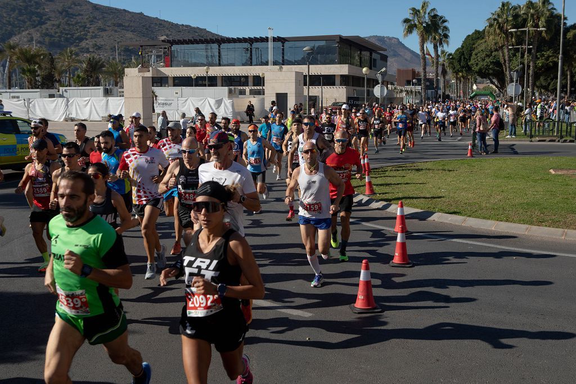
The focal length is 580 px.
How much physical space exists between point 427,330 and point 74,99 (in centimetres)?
4836

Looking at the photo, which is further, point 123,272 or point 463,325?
point 463,325

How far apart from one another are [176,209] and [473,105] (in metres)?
58.0

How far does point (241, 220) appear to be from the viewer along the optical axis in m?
6.62

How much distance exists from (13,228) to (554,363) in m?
9.81

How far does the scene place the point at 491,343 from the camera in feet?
18.7

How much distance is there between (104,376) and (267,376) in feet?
4.62

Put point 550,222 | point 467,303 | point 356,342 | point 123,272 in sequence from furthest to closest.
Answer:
point 550,222 > point 467,303 > point 356,342 > point 123,272

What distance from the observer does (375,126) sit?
1038 inches

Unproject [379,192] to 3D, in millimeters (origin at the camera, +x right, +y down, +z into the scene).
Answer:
(2334, 14, 14680)

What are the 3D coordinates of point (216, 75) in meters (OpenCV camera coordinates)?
(-9.69, -15.94, 78.81)

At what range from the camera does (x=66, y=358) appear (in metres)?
3.89

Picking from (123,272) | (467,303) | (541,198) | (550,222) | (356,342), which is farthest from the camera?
(541,198)

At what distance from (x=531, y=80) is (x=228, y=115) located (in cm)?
3146

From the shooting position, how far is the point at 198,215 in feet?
13.0

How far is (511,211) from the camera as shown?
1189cm

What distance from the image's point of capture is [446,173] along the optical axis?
17984 mm

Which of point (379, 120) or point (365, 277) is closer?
point (365, 277)

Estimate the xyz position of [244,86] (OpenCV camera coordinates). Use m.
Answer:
(-5.80, -14.25, 77.94)

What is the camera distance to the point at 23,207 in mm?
13352

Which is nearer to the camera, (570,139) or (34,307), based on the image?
(34,307)

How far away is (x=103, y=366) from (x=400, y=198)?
970 cm

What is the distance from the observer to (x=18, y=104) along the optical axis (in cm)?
4866
